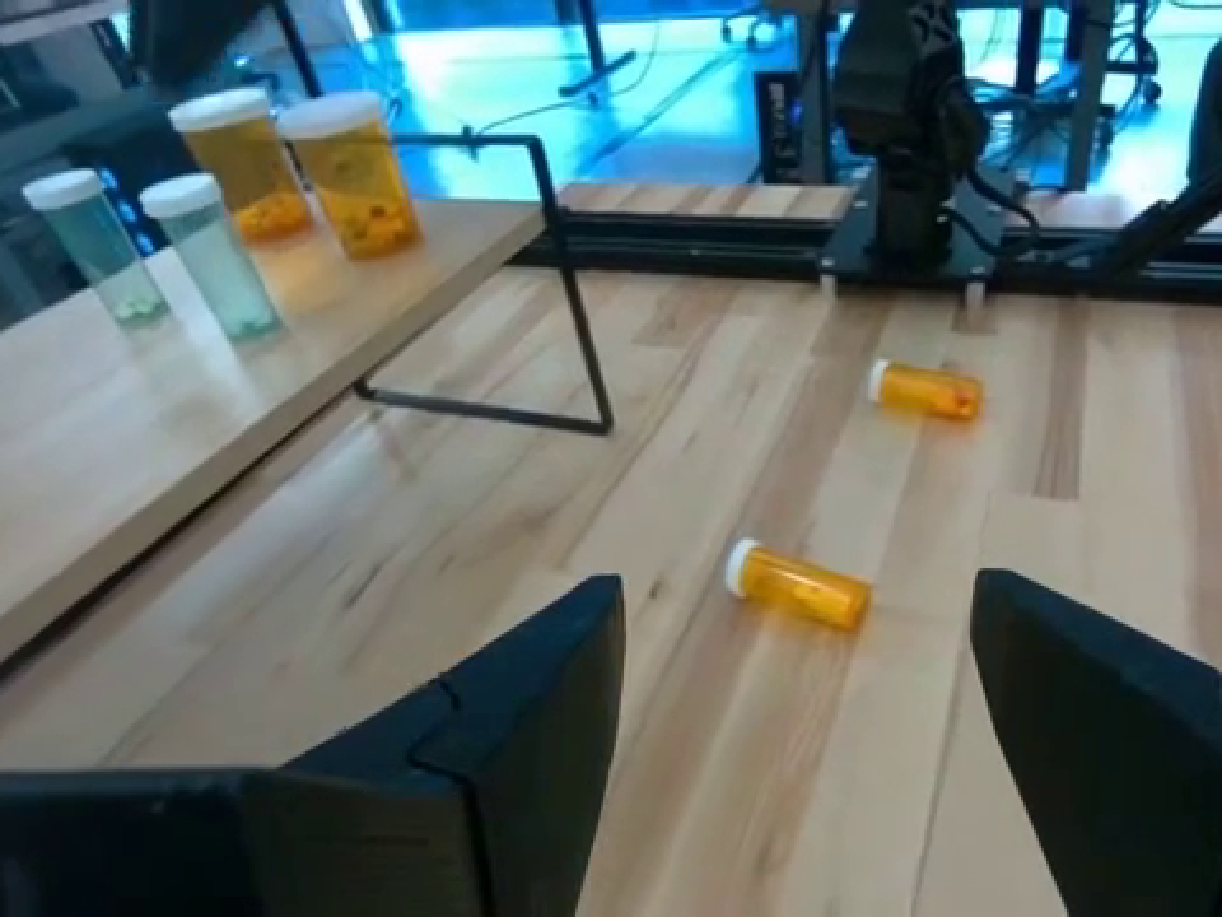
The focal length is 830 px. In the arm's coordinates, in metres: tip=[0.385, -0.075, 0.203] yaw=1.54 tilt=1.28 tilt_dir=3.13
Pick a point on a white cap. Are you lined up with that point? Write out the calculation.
White cap: pixel (70, 187)
Spot straight below the gripper: below the picture
Offset right in the picture ≈ -0.277 m
Offset up in the picture ≈ 0.259 m
Picture right, in the arm's axes = (cos(yaw), sin(yaw)) = (cos(1.54), sin(1.54)) = (0.031, 1.000)
Picture up, in the arm's axes = (-sin(yaw), cos(yaw)) = (-1.000, 0.031)
Move = offset right * picture right + offset up * picture up = -0.277 * (0.031, 1.000) + 0.259 * (-1.000, 0.031) = (-0.268, -0.269) m
Target = tip + move = (0.385, -0.075) + (-0.268, -0.269) = (0.117, -0.344) m
Distance to move = sqrt((-0.268)^2 + (-0.269)^2) = 0.380 m
Lined up (within 0.02 m)? 0.380 >= 0.02, so no
